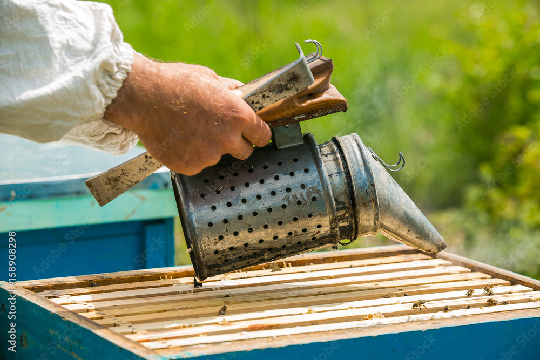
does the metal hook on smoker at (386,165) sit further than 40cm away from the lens yes
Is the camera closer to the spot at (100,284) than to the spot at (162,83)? no
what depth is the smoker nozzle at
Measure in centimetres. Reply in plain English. The smoker nozzle sits 69.4cm from the camera.
